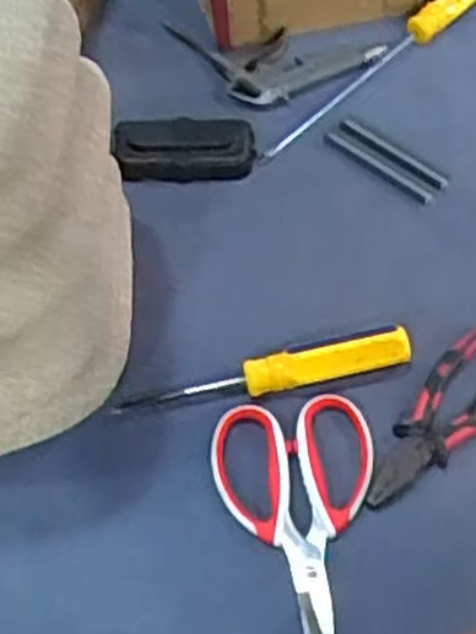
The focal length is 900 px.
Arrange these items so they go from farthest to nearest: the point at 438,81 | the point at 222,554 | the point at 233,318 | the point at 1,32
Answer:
the point at 438,81, the point at 233,318, the point at 222,554, the point at 1,32

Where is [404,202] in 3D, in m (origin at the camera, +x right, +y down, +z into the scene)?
(0.129, -0.088, 0.689)

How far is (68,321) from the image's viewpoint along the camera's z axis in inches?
19.90

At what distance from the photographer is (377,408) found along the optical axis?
0.594 metres

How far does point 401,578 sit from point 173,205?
0.329 m

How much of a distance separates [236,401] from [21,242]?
0.689ft

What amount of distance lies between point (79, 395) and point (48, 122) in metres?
0.178

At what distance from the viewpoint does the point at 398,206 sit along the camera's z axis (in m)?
0.687

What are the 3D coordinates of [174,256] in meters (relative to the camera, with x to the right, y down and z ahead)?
(-0.045, -0.044, 0.665)

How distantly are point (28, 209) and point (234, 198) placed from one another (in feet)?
0.918

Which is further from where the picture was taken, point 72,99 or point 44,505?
point 44,505

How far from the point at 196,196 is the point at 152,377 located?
16.2cm

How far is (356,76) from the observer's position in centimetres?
73.6

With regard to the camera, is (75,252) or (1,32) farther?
(75,252)

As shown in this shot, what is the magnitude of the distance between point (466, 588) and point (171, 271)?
0.975 ft

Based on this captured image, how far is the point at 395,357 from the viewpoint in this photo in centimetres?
59.8

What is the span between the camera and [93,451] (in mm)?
596

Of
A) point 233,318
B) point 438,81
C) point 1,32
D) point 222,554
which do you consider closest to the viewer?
point 1,32

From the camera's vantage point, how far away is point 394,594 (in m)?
0.536

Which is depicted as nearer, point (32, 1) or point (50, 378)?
point (32, 1)

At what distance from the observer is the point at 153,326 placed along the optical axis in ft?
2.063

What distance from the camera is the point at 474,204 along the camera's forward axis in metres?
0.682

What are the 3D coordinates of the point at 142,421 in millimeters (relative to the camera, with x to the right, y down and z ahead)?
(-63, 70, 605)
